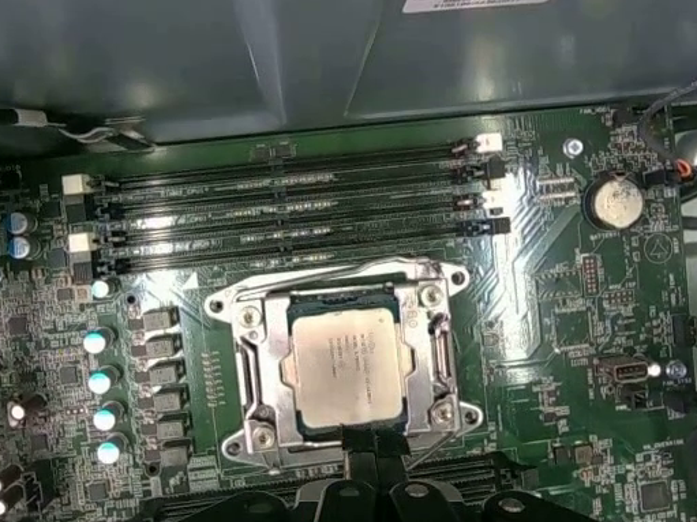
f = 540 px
<question>camera to pixel (x=356, y=66) distance pls
(Unit: millimeters)</question>
<answer>roughly 140 millimetres</answer>
<question>i need the depth for pixel (x=2, y=480)
(Unit: millimeters)</question>
<answer>roughly 196 millimetres</answer>
<question>Find the depth of pixel (x=283, y=409). (Unit: millimeters)</question>
<answer>roughly 207 millimetres</answer>
<question>Which sits further from the lens, pixel (x=420, y=12) or pixel (x=689, y=457)?</question>
<answer>pixel (x=689, y=457)</answer>
